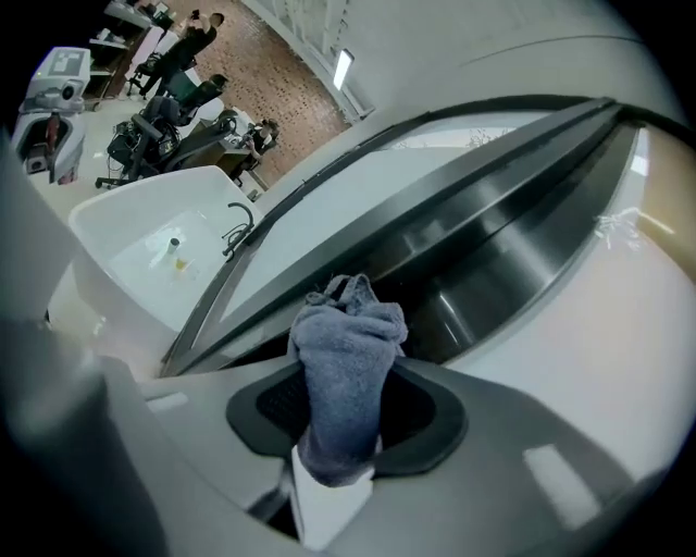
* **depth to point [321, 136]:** 2955 millimetres
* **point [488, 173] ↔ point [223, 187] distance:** 1900 millimetres
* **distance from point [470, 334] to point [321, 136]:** 4201 millimetres
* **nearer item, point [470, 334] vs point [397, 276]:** point [470, 334]
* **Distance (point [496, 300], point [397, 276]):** 85 millimetres
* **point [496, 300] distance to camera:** 102 millimetres
